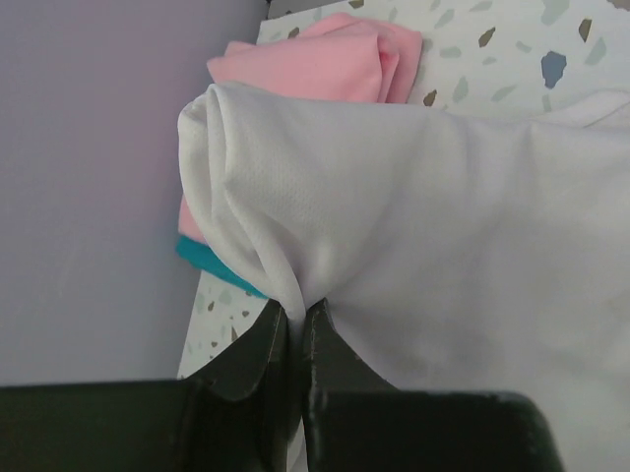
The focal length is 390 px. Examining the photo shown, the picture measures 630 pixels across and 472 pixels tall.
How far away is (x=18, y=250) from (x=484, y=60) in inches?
15.98

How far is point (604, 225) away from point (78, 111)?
0.407 metres

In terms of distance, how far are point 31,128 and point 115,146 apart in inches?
2.64

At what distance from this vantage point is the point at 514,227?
0.185 m

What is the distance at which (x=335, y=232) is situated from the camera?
0.125 meters

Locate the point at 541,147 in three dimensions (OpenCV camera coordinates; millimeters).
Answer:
(106, -44, 182)

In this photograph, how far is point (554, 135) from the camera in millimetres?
181

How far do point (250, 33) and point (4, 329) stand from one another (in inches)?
15.54

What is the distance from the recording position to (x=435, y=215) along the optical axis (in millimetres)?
160

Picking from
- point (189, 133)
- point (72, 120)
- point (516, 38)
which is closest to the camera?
point (189, 133)

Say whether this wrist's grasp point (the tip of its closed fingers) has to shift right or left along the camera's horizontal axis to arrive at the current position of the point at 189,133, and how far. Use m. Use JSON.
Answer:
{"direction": "left", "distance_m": 0.031}

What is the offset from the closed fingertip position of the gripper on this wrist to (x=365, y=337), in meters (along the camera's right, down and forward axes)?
(0.026, 0.016, 0.009)

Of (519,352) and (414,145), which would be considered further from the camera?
(519,352)

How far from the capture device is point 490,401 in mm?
32

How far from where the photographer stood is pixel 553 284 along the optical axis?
7.31 inches

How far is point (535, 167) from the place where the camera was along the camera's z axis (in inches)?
7.24

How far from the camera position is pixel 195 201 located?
0.119m

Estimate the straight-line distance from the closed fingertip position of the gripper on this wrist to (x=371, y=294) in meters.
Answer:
0.029

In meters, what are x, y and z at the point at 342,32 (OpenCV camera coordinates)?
(0.015, -0.146, 0.270)

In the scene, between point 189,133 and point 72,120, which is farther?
point 72,120

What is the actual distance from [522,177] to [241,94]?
135 mm

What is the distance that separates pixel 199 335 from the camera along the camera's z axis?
417 mm

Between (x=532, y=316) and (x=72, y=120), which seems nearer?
(x=532, y=316)

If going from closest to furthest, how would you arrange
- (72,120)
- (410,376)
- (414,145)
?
1. (414,145)
2. (410,376)
3. (72,120)

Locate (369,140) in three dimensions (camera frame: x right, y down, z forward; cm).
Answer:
(1.7, -3.5, 13.6)

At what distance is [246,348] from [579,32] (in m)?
0.239

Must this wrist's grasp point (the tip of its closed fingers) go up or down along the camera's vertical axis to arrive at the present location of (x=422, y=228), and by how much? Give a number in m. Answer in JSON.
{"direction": "up", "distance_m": 0.029}
